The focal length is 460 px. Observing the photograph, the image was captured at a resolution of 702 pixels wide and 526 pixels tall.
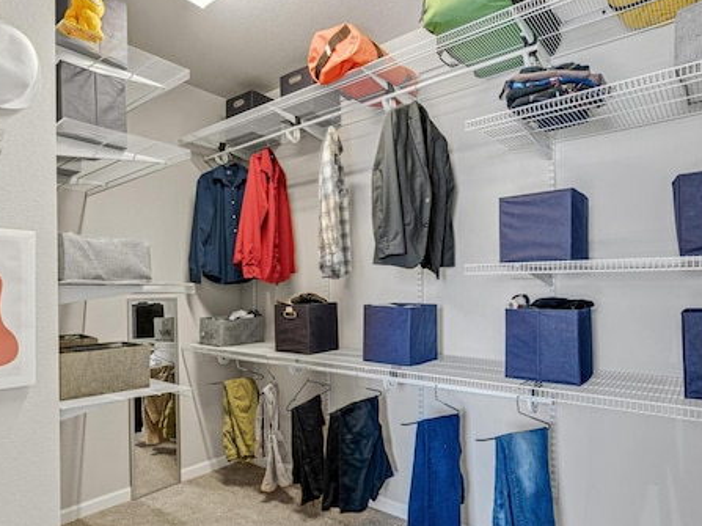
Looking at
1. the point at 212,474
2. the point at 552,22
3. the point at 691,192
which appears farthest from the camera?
the point at 212,474

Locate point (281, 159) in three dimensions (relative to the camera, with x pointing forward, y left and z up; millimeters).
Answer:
(3218, 486, 711)

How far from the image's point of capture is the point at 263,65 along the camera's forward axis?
2940mm

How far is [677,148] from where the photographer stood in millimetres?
1870

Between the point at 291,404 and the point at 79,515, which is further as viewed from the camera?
the point at 291,404

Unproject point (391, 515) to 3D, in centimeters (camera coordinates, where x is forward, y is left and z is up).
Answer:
(253, -23, -142)

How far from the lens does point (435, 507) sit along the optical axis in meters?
1.99

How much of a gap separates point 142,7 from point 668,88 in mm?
2322

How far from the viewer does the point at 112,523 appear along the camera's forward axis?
2346 millimetres

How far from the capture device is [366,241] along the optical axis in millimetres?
2761

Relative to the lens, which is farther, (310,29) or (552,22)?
(310,29)

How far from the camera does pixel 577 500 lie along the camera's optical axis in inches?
78.8

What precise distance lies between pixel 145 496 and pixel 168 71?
2387mm

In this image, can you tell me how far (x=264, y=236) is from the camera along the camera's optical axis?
291cm

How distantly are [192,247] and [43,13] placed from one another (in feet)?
6.02

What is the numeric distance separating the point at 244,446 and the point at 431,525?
1.44 m

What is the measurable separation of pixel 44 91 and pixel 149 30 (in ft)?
4.64

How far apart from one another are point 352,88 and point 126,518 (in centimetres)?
260

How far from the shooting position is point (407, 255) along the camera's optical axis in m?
2.22

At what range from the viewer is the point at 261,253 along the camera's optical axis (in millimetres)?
2869

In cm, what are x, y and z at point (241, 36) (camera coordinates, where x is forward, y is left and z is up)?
(260, 62, 125)

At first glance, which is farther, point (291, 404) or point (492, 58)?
point (291, 404)

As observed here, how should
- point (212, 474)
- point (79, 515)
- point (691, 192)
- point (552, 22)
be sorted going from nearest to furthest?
point (691, 192), point (552, 22), point (79, 515), point (212, 474)
